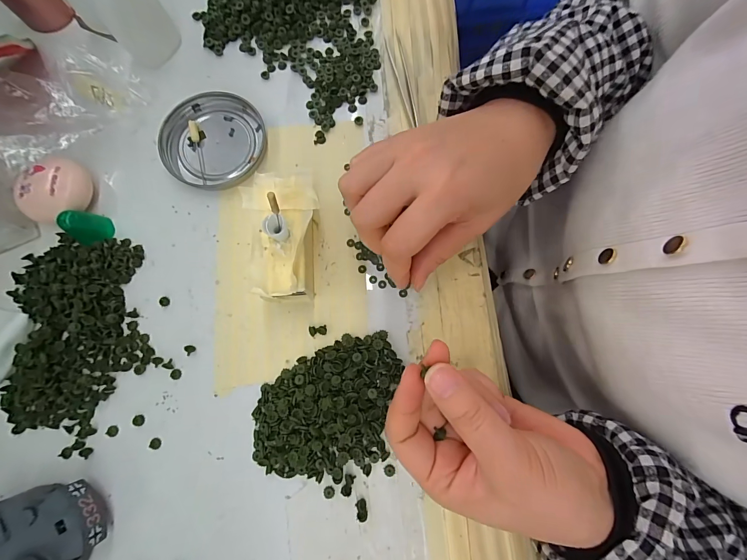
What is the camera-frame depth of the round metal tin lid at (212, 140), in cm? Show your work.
Edge pixels: (157, 140), (267, 140)
Physical span across the view ≈ 8.6 cm
Span in pixels = 267 − 157 = 110 px
Focal length ≈ 340 px
Distance from the camera = focal length × physical span / span in pixels = 340 × 8.6 / 110 = 26.6 cm
